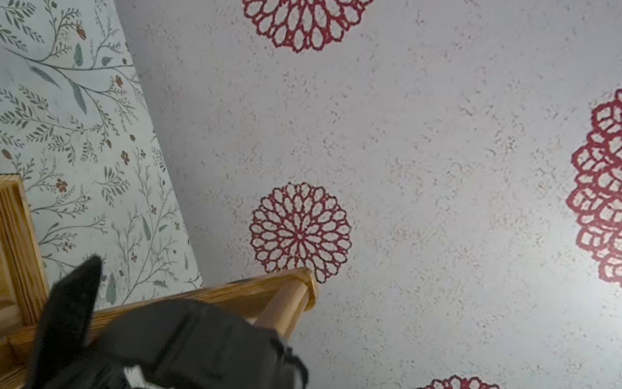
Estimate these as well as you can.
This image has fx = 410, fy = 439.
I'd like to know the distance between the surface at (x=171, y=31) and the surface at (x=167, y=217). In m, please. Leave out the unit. 0.283
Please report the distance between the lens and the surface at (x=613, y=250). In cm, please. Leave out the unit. 62.6
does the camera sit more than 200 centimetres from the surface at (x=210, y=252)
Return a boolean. False
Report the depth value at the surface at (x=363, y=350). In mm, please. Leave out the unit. 718
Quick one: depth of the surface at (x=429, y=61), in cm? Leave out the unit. 60.8
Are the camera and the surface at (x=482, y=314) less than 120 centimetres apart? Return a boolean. True
